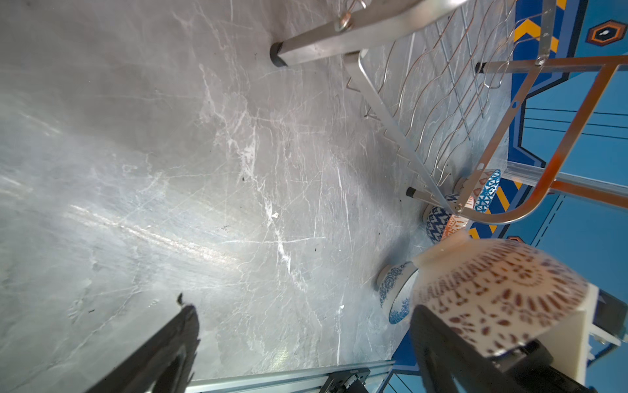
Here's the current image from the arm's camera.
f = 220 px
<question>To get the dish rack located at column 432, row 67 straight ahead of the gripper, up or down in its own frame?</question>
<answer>In the tool frame, pointing straight at the dish rack located at column 432, row 67 requires the gripper to move up.</answer>
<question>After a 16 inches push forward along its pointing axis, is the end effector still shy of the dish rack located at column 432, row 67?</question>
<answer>No</answer>
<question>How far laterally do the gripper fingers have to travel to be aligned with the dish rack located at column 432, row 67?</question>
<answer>18.1 centimeters right to line up with the dish rack located at column 432, row 67.</answer>
